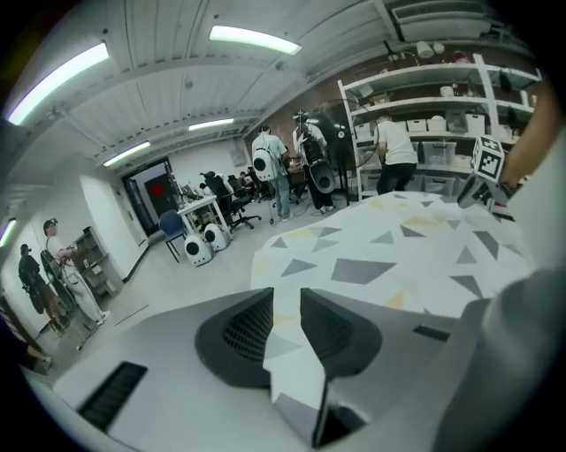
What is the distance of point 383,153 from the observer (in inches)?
42.90

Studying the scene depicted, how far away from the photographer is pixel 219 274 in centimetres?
136.6

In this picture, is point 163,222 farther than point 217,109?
No

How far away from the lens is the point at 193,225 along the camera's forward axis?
2606mm

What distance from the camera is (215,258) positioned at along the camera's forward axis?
1.711 meters

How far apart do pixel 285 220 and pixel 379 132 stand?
1.752 m

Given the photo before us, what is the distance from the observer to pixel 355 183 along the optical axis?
2010 mm

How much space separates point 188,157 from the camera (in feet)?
12.149

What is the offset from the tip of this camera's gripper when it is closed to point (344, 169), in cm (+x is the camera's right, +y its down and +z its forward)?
(70.7, -71.7, 132.1)

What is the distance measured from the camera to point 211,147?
401.2 centimetres

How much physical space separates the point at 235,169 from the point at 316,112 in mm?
3644

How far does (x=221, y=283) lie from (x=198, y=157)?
4.618m

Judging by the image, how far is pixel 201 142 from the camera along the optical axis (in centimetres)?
357.2

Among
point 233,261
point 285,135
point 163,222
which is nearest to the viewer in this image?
point 233,261

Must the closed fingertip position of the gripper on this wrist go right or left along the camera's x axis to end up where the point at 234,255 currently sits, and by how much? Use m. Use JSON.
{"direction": "left", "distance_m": 0.654}

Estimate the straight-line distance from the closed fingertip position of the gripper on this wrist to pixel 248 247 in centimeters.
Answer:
173.6

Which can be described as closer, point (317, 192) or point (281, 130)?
point (317, 192)

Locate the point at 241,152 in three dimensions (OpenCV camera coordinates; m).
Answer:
(-1.646, -2.831, 4.671)

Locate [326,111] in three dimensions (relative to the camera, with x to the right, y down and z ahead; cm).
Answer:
(78.8, -210.1, 195.6)

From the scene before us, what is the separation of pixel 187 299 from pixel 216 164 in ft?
15.154

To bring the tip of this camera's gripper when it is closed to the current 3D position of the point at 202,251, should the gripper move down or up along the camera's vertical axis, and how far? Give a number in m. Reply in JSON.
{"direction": "down", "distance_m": 0.293}

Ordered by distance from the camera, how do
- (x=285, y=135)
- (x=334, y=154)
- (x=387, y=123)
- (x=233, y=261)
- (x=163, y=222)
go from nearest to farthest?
(x=387, y=123) → (x=233, y=261) → (x=163, y=222) → (x=334, y=154) → (x=285, y=135)

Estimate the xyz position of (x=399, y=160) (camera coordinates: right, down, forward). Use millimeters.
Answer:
(1123, -632, 979)

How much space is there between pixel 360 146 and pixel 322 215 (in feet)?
4.027

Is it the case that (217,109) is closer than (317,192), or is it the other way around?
(317,192)

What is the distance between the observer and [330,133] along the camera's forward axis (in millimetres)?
2136

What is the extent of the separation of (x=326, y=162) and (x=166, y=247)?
3949 millimetres
